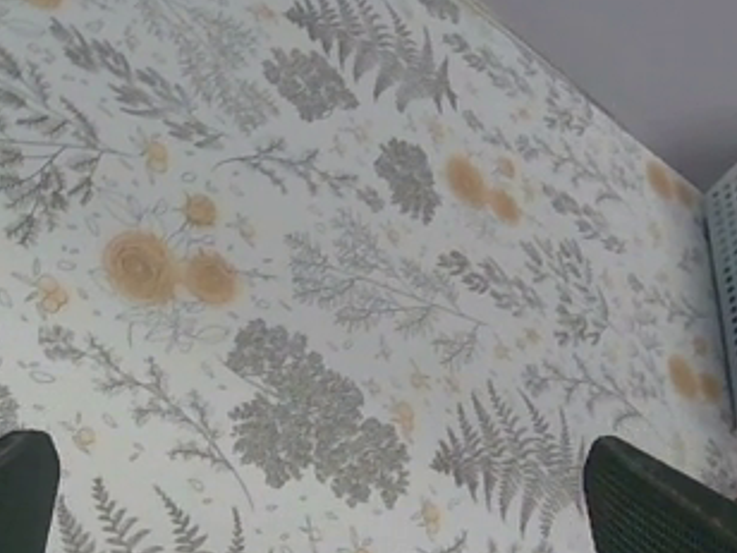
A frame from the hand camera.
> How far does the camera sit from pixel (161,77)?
517 millimetres.
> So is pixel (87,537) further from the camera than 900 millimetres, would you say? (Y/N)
N.
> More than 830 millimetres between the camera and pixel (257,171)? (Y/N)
N.
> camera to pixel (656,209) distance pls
857 millimetres.
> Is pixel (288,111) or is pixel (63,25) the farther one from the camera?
Pixel (288,111).
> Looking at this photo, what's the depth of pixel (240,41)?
572 millimetres.
